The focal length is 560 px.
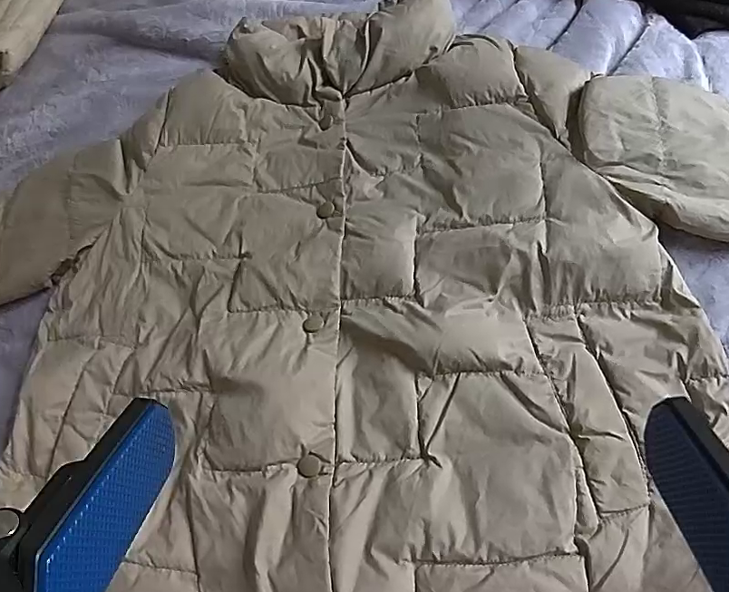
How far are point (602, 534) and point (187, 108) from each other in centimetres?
51.3

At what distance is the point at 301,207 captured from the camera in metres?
0.460

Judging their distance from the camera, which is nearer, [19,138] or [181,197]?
[181,197]

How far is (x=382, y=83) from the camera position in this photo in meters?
0.504

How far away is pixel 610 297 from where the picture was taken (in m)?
0.380

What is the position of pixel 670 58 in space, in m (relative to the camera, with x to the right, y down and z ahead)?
(0.335, -0.257, 0.506)

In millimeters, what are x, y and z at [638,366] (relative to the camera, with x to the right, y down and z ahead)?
(186, 52, 349)

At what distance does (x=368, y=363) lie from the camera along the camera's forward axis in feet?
1.255

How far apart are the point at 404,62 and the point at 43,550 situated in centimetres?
51.0

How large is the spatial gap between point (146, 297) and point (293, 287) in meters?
0.130

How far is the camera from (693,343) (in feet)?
1.143

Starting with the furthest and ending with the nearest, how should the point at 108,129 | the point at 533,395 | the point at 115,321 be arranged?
the point at 108,129
the point at 115,321
the point at 533,395

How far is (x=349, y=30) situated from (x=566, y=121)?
231 mm

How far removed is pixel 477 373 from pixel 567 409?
0.065 meters

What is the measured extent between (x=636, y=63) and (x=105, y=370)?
0.589 m

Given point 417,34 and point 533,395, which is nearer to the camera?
point 533,395

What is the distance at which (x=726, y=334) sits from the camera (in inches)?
14.67

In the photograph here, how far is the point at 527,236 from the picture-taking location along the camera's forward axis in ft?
1.330

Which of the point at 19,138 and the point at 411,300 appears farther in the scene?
the point at 19,138

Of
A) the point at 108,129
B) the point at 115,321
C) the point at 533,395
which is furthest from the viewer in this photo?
the point at 108,129

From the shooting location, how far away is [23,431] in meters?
0.388

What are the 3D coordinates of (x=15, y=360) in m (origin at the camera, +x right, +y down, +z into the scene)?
(-0.344, 0.070, 0.471)

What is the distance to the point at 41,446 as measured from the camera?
14.99 inches
